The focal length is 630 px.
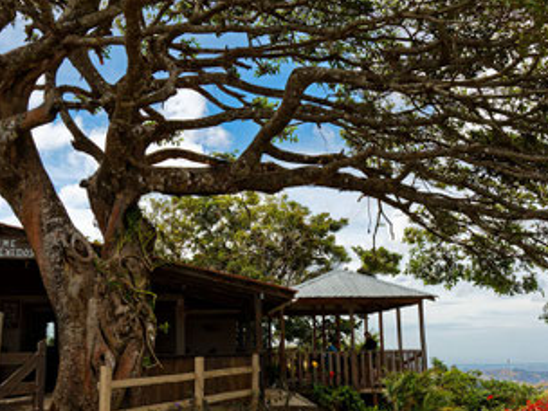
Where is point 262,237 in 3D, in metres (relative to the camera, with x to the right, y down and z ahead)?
(-0.58, 1.51, 30.64)

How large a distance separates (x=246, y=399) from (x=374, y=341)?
8.65 metres

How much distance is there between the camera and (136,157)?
11.1 metres

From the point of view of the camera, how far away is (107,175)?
11452 mm

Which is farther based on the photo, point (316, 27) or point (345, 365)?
point (345, 365)

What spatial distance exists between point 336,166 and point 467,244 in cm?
379

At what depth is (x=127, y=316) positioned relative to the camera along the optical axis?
1091 centimetres

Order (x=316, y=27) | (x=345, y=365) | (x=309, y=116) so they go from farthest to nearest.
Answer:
(x=345, y=365) → (x=309, y=116) → (x=316, y=27)

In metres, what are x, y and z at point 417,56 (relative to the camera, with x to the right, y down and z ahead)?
(2.36, -2.46, 10.35)

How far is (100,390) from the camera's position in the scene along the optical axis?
9.60 meters

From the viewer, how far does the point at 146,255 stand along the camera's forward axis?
38.1ft

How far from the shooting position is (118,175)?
37.2ft

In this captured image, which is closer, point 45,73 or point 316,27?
point 316,27

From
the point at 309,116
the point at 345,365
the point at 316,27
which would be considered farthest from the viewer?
the point at 345,365

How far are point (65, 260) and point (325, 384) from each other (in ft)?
32.4

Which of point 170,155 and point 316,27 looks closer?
point 316,27

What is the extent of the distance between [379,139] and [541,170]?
302cm

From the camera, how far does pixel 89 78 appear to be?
12.0 m

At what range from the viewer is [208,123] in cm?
1124

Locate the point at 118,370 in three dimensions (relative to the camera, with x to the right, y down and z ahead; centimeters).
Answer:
(-263, 277, 1065)

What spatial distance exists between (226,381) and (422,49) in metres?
8.15

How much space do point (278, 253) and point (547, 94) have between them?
2296 cm

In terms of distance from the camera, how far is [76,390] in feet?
34.3
